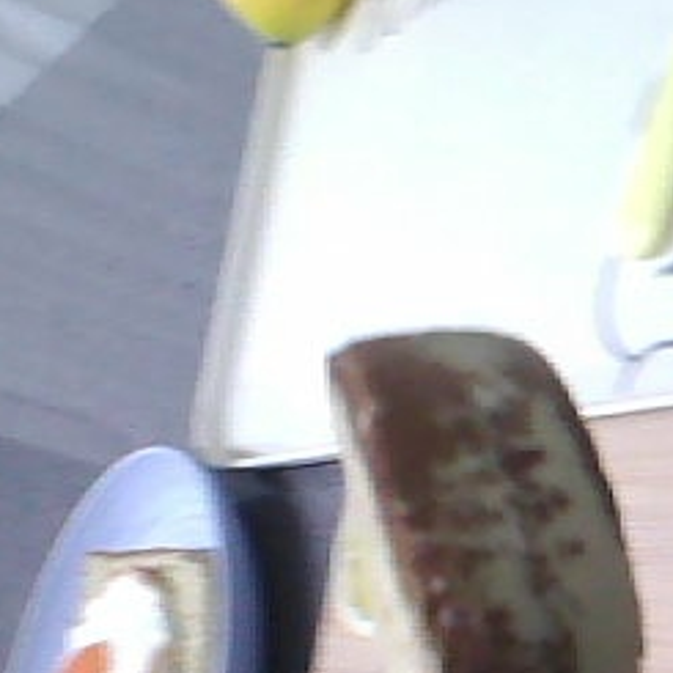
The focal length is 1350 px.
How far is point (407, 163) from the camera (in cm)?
49.8
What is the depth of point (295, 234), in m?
0.562
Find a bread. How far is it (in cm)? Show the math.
Position in the image: (482, 545)
Endpoints: (386, 664), (634, 591)
Size in the image = √((634 − 386)² + (664 − 591)²) = 259 px
True size ≈ 2.0 cm
Distance from the camera = focal length × true size ÷ size in the image = 1350 × 2.0 ÷ 259 = 10.4 cm
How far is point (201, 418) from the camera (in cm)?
56.7
